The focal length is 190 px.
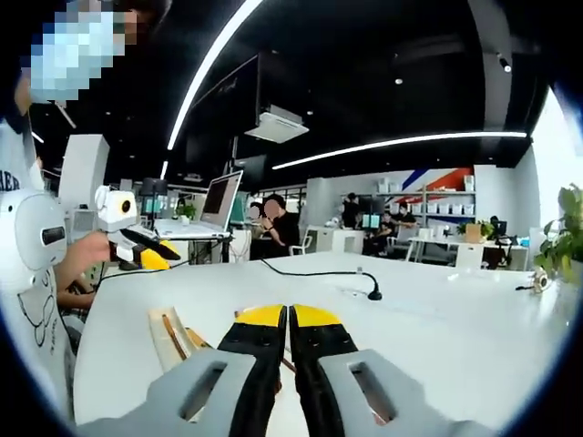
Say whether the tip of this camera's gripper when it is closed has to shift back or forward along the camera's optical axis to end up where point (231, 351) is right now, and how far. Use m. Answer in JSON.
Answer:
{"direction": "back", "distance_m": 0.071}

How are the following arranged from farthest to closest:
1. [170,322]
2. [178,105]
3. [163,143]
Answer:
[163,143], [178,105], [170,322]

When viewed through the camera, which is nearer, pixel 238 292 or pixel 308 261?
pixel 238 292

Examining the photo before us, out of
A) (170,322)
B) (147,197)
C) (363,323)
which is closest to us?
(170,322)

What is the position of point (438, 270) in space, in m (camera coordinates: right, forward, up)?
(0.658, 0.631, -0.230)

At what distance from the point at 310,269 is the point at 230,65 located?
2741 mm

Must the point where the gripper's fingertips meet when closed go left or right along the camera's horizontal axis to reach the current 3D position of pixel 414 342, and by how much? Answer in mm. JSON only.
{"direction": "right", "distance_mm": 194}

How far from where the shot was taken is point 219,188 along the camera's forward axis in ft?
2.74

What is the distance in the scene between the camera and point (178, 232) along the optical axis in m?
0.61

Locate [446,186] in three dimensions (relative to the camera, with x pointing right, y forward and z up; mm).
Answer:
(4011, 3609, 815)

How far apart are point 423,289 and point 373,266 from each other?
326 mm

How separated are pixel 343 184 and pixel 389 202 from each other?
5.060ft

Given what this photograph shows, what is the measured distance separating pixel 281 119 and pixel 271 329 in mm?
3365

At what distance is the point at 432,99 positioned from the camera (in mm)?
2060

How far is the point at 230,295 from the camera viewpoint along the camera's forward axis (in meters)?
0.41

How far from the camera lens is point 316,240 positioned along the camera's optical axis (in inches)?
144.95

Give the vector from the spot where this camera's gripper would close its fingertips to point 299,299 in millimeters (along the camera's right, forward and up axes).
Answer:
(14, 300, -136)

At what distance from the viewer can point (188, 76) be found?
1.99 metres

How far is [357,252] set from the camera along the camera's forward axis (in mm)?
3991

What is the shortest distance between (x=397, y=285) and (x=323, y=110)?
3.42 m

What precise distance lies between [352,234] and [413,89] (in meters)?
3.04

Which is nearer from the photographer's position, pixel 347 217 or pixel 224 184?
pixel 224 184

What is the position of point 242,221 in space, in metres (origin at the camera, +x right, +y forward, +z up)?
(-0.461, 1.917, -0.034)

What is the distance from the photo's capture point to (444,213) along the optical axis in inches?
139.72

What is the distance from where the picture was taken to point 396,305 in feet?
1.21

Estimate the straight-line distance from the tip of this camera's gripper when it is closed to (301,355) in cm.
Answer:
7.0

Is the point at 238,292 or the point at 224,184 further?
the point at 224,184
